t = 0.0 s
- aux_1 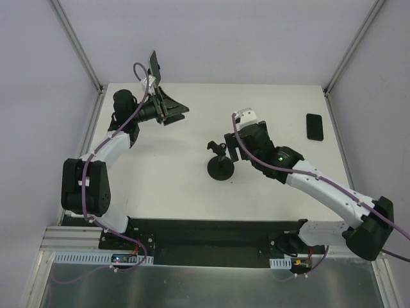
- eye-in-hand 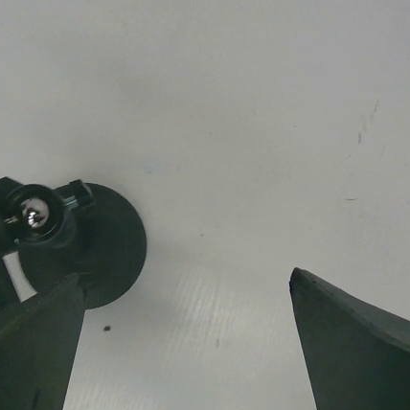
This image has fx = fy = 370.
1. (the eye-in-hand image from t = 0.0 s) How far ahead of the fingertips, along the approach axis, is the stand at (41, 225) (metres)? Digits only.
0.028
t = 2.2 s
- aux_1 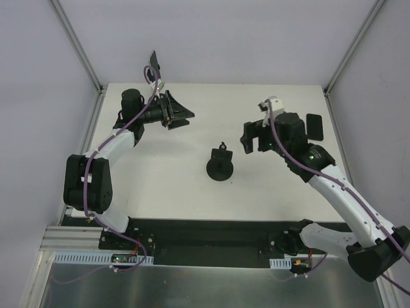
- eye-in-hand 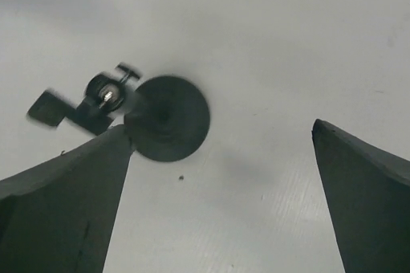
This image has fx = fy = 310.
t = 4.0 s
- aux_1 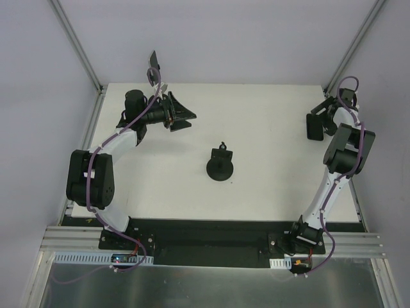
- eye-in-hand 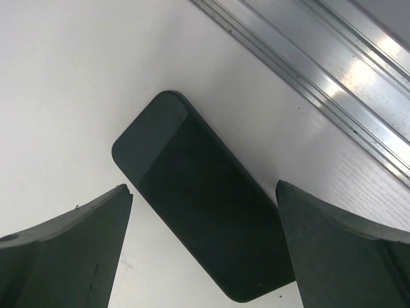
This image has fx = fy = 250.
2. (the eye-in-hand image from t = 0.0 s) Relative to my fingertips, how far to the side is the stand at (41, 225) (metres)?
left: 0.065
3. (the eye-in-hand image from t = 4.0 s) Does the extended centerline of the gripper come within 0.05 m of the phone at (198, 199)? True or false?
true
